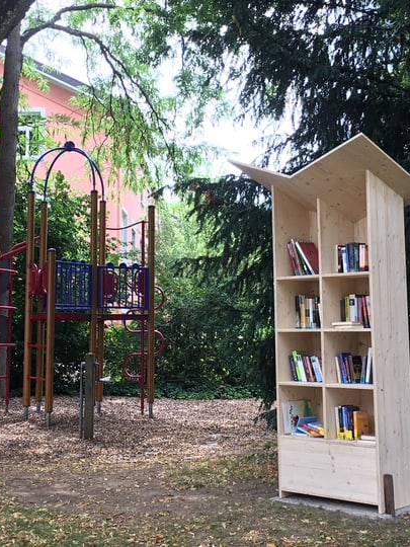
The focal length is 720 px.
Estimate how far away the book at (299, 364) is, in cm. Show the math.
Opposite edges: (296, 350), (299, 382)
Actual size ≈ 24.5 cm
Size in pixels = √((299 - 296)² + (382 - 350)²) = 32 px
Distance = focal length × actual size / size in pixels = 720 × 24.5 / 32 = 551.2 cm
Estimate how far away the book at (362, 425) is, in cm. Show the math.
Opposite edges: (360, 410), (361, 439)
Actual size ≈ 21.3 cm
Size in pixels = √((361 - 360)² + (439 - 410)²) = 29 px
Distance = focal length × actual size / size in pixels = 720 × 21.3 / 29 = 528.8 cm
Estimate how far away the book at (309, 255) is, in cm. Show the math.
Opposite edges: (306, 241), (317, 273)
Actual size ≈ 27.8 cm
Size in pixels = √((317 - 306)² + (273 - 241)²) = 34 px
Distance = focal length × actual size / size in pixels = 720 × 27.8 / 34 = 588.7 cm
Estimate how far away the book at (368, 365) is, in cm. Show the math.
Opposite edges: (368, 347), (367, 384)
Actual size ≈ 26.3 cm
Size in pixels = √((368 - 367)² + (384 - 347)²) = 37 px
Distance = focal length × actual size / size in pixels = 720 × 26.3 / 37 = 511.8 cm
